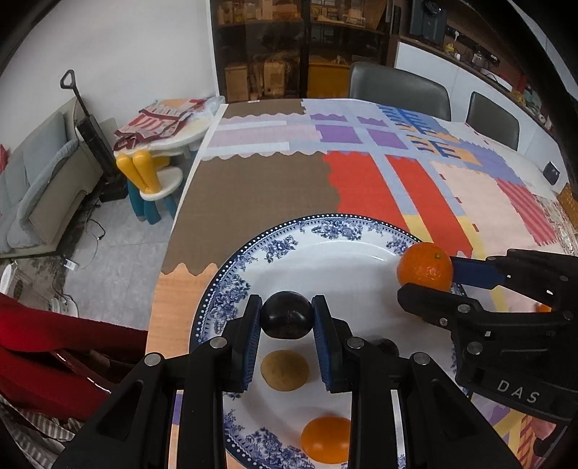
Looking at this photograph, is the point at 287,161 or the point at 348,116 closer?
the point at 287,161

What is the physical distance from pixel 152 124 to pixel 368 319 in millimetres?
1273

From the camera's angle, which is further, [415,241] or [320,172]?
[320,172]

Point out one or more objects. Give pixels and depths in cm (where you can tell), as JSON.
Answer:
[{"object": "red garment", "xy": [54, 346]}, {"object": "large orange", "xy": [425, 267], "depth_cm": 11.2}, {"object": "dark plum", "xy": [287, 318], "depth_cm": 10.3}, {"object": "small tan fruit", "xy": [284, 370], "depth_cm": 10.9}, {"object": "small orange", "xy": [325, 438]}, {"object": "blue-patterned white plate", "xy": [336, 231], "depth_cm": 18.7}]

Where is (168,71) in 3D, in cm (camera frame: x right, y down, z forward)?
(-73.7, -108.4, 91.1)

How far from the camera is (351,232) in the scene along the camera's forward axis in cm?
18.7

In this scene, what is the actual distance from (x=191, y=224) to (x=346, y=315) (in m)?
0.163

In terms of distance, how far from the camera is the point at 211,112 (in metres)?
0.909

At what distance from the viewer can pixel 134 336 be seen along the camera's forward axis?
0.279m

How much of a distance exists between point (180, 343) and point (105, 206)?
180.2cm

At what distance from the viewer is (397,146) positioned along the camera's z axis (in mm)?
306

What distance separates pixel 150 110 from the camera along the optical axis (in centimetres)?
95.8

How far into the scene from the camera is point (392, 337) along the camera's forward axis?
14.0 cm

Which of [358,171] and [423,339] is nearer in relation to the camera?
[423,339]

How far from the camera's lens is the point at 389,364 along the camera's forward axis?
0.069 m

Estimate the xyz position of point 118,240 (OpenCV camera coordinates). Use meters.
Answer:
(-1.048, -0.030, 1.098)

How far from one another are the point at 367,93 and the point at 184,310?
2.009 ft

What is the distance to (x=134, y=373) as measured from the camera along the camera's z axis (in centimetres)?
5.4
